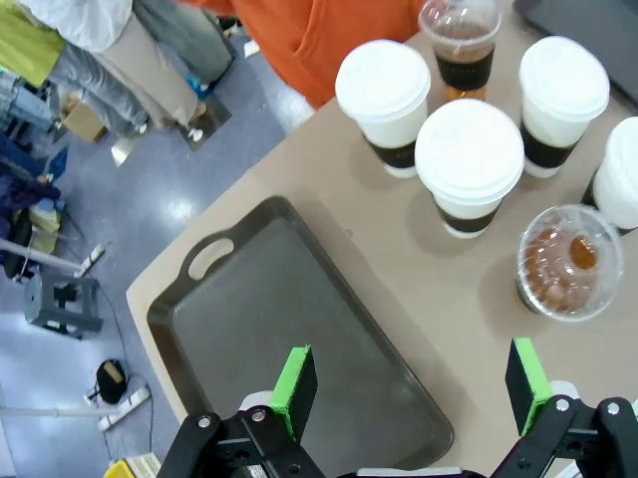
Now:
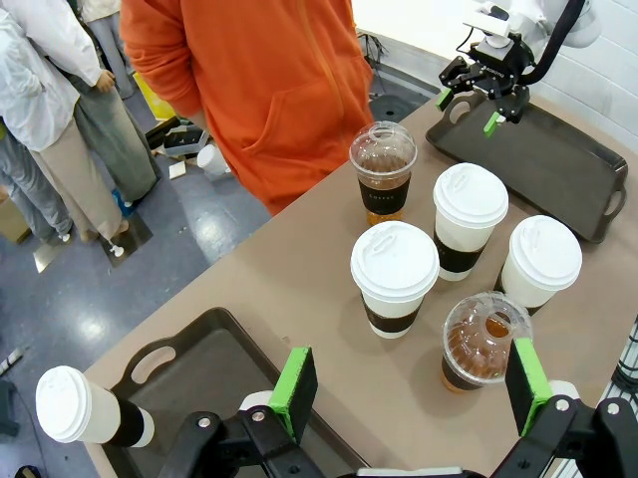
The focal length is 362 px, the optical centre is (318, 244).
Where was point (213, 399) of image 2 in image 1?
[269, 295]
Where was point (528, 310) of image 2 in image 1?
[622, 232]
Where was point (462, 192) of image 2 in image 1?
[553, 74]
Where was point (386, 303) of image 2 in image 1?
[456, 204]
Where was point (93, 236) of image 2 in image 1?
[170, 123]
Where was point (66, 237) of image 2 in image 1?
[143, 128]
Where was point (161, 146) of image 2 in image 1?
[235, 26]
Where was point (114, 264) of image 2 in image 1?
[193, 148]
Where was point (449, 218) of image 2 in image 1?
[537, 104]
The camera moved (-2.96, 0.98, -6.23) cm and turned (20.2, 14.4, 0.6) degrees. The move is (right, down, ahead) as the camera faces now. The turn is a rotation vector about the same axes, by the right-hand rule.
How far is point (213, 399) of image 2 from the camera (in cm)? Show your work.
In image 1: (269, 295)
Lens distortion: too large to triangulate
Estimated depth ≈ 45.3 cm
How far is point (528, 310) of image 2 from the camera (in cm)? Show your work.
In image 1: (622, 232)
Lens distortion: too large to triangulate
Estimated depth ≈ 40.8 cm
